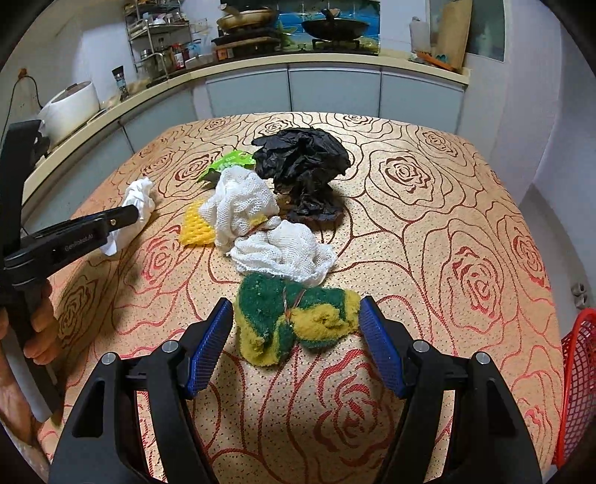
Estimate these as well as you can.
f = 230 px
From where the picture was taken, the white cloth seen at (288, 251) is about 0.137m away.
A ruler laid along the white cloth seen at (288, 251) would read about 0.064m.
